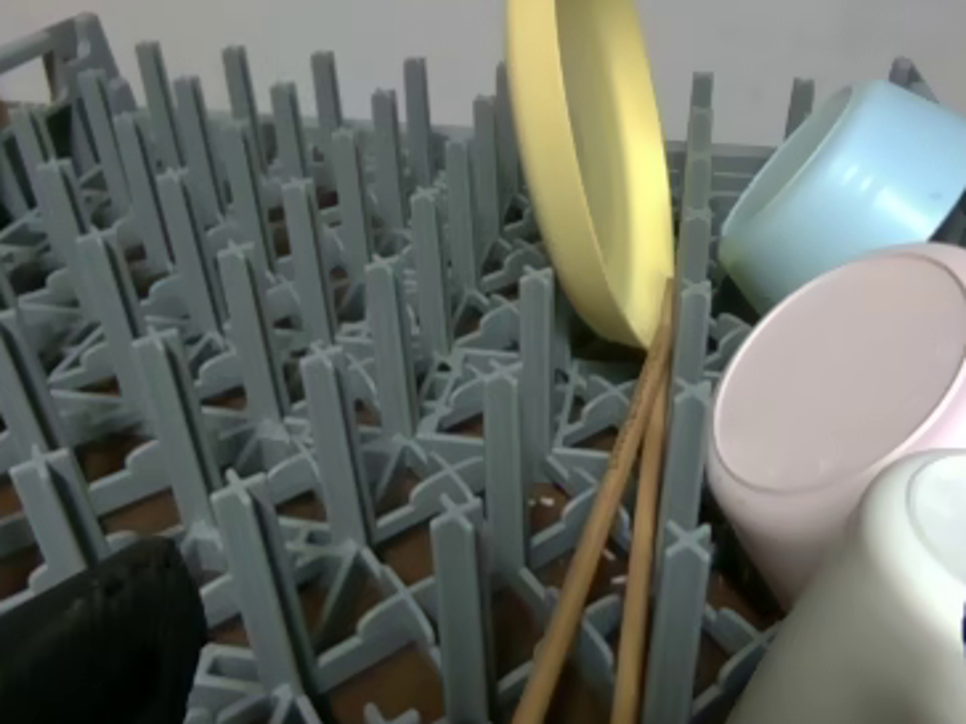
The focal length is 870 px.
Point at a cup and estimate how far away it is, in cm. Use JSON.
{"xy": [858, 189], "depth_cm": 30.9}
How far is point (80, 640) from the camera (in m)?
0.074
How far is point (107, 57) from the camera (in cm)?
54.4
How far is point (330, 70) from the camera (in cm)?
49.2
